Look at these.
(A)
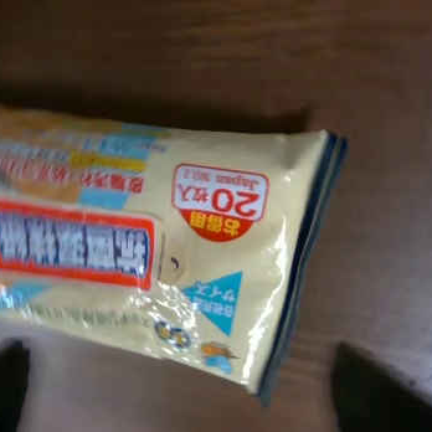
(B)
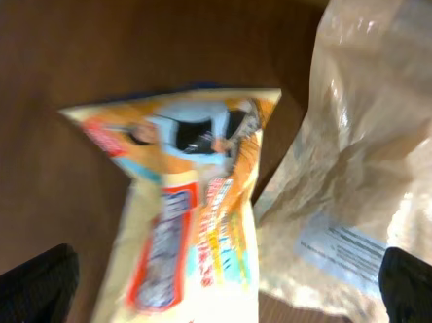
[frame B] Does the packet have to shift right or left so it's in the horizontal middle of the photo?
Left
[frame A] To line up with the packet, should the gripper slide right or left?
Left
